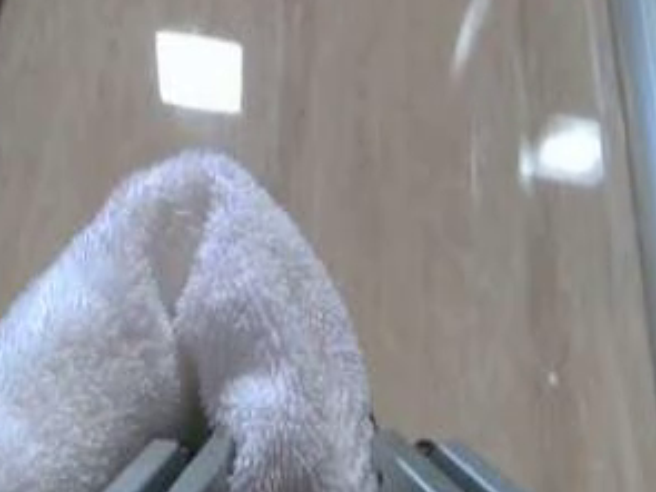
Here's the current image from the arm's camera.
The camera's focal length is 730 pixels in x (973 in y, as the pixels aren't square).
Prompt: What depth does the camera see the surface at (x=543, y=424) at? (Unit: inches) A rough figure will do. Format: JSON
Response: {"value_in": 19}

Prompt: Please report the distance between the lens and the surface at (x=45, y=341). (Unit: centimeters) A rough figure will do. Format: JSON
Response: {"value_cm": 16}

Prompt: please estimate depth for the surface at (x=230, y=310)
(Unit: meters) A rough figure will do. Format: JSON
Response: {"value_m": 0.17}

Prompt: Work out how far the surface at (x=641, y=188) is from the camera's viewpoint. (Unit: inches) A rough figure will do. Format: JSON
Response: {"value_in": 22}

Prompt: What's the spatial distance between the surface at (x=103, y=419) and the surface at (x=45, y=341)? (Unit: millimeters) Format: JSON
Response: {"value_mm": 19}

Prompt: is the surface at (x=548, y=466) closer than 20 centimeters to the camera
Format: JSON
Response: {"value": false}

